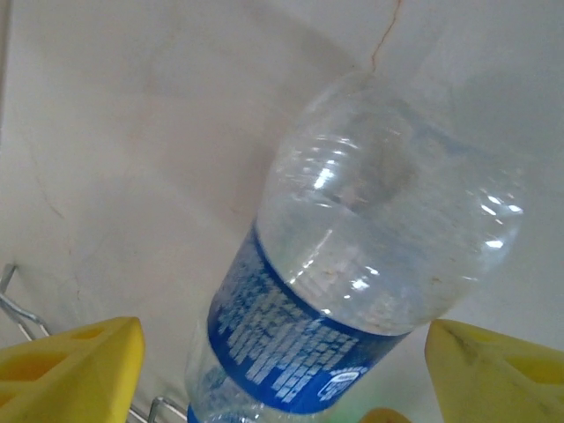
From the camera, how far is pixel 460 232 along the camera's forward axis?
0.110 metres

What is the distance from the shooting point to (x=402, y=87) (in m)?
0.116

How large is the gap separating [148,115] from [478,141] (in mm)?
150

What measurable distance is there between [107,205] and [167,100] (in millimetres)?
85

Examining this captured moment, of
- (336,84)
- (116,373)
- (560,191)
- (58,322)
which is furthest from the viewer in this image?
(58,322)

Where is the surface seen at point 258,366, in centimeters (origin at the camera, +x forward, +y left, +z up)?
(9.5, 0.6, -4.3)

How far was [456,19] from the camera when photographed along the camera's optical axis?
0.104m

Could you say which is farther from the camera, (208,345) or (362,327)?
(208,345)

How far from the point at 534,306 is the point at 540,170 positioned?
0.044 meters

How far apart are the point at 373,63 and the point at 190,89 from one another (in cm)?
8.5

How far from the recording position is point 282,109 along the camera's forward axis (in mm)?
140

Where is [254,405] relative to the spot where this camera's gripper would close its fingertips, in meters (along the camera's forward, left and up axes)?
(0.010, 0.009, -0.025)

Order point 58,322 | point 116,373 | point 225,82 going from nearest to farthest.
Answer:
point 116,373
point 225,82
point 58,322

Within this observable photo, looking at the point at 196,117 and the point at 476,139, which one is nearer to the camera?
the point at 476,139

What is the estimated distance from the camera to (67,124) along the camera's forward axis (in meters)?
0.215

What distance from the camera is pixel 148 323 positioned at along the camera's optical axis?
221mm

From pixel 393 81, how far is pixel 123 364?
0.116 metres

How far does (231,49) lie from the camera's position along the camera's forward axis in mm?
145

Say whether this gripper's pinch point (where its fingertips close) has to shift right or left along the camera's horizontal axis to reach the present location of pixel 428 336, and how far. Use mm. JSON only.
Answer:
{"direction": "right", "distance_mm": 39}

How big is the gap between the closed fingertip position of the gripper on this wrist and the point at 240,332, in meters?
0.013

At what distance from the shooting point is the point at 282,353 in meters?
0.090

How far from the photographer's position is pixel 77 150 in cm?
21.6

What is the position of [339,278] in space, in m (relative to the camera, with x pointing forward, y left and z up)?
(0.086, -0.015, -0.017)

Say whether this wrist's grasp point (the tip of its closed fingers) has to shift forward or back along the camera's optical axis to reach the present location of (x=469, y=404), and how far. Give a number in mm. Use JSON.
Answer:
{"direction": "back", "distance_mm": 19}

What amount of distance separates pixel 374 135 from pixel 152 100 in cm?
11.7

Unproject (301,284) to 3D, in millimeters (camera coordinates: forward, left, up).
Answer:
(86, -5, -18)

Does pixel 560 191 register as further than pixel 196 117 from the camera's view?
No
